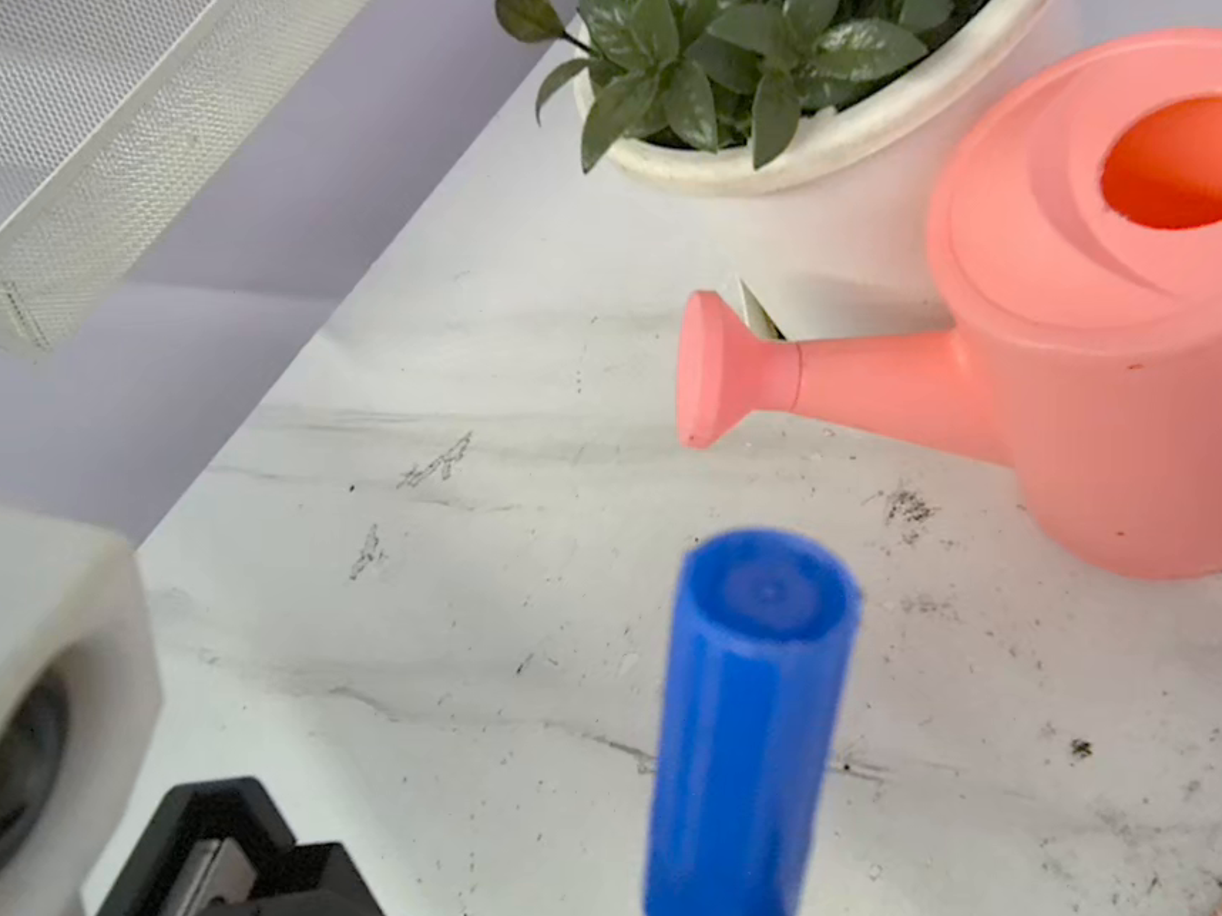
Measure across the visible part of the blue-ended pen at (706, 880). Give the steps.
Real size: about 1.2 cm
Opposite edges: (647, 868), (798, 900)
Size in pixels = sqrt((798 - 647)^2 + (900 - 868)^2) = 154 px
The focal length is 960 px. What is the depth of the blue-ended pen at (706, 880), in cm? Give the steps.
Depth = focal length * real size / size in pixels = 960 * 1.2 / 154 = 7.5 cm
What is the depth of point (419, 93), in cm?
63.0
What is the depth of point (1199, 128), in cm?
23.7
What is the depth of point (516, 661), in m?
0.406
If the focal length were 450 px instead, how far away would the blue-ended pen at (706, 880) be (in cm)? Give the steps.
Depth = focal length * real size / size in pixels = 450 * 1.2 / 154 = 3.5 cm
